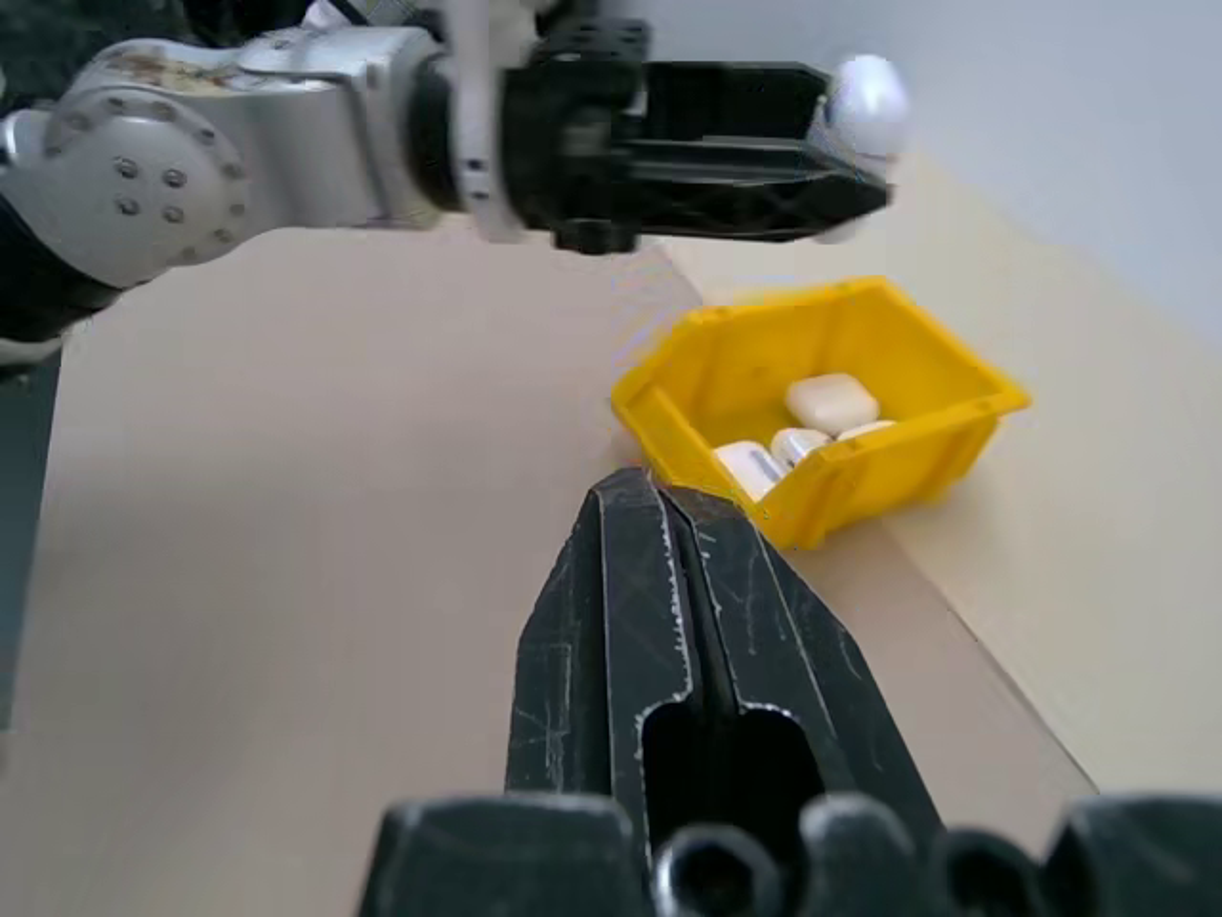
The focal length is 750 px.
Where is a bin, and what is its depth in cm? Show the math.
Location: (711, 386)
Edges: (705, 309), (914, 499)
Apparent size = sqrt((914 - 705)**2 + (499 - 309)**2) = 282 px
Actual size ~ 14.4 cm
Distance = focal length * actual size / apparent size = 750 * 14.4 / 282 = 38.3 cm
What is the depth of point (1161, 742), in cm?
32.7
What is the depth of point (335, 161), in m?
0.225
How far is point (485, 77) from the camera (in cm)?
20.4
